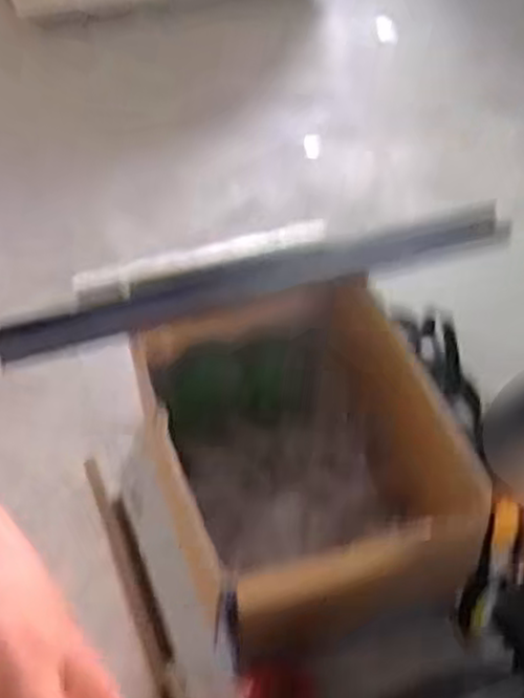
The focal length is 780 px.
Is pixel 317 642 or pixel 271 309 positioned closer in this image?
pixel 317 642

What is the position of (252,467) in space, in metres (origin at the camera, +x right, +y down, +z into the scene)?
(-0.010, 0.129, 0.831)

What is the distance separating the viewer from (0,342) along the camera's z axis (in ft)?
2.344

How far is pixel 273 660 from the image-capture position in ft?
2.192

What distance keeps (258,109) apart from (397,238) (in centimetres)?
205.0

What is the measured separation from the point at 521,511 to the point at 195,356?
380 millimetres

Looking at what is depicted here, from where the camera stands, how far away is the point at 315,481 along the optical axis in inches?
31.57

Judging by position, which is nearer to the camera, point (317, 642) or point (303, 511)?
point (317, 642)

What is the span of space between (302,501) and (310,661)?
0.607 feet

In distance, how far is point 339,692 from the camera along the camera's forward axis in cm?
65.1

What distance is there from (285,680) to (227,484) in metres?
0.238

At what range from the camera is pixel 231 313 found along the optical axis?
756 mm

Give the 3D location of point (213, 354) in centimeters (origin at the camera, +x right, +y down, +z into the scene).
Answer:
(-5.0, 0.9, 82.7)

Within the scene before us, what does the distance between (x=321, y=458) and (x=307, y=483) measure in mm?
31

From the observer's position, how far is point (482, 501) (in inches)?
24.41

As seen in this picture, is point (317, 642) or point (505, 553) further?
point (505, 553)

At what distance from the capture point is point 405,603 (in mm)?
668

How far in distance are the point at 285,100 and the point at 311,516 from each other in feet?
7.422

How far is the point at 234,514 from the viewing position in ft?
2.734

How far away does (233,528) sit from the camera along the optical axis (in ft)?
2.730

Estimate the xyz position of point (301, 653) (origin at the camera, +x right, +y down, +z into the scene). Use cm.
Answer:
(3.5, 27.2, 66.7)
